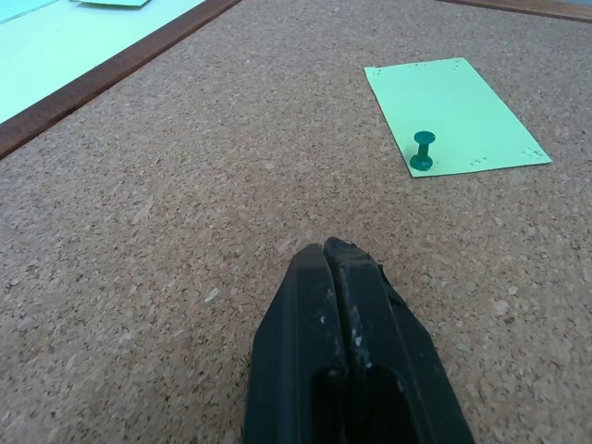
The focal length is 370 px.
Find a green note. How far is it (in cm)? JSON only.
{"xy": [440, 97], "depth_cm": 15.8}
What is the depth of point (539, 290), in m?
0.098
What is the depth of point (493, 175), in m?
0.127
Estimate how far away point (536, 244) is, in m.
0.108
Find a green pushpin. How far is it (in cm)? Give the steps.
Pixel: (422, 162)
Edge pixels: (420, 170), (424, 132)
Apparent span = √((424 − 420)² + (170 − 132)²) = 38 px
True span ≈ 1.4 cm
Distance = focal length × true span ÷ apparent span = 370 × 1.4 ÷ 38 = 13.6 cm
